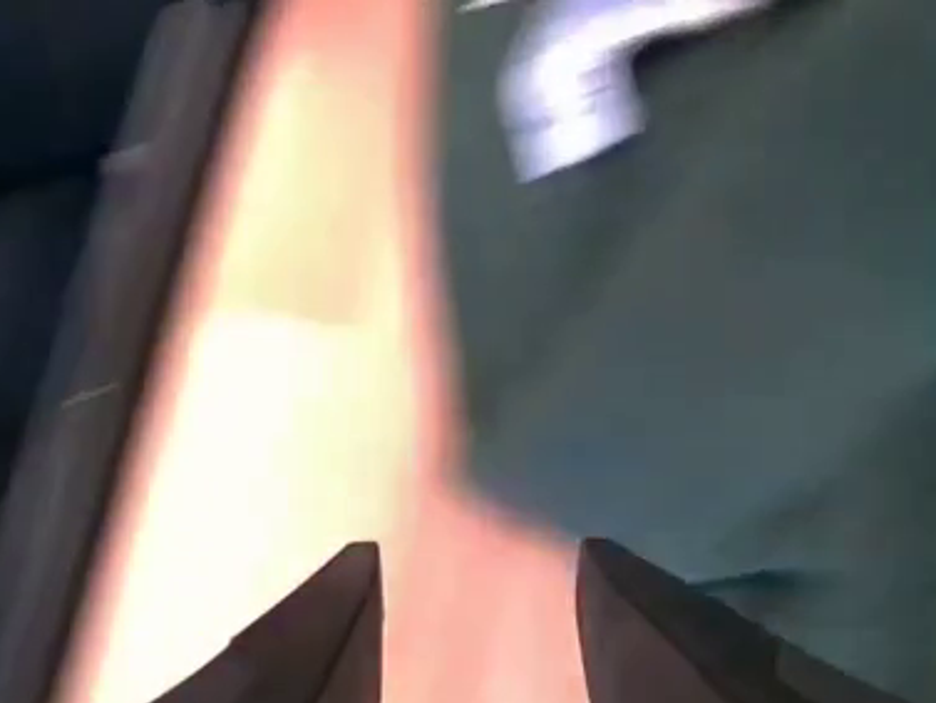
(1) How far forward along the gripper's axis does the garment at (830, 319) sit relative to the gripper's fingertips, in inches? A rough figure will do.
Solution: 2 in
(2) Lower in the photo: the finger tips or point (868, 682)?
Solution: point (868, 682)
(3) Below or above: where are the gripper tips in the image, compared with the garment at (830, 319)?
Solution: below
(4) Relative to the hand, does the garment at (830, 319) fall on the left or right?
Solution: right
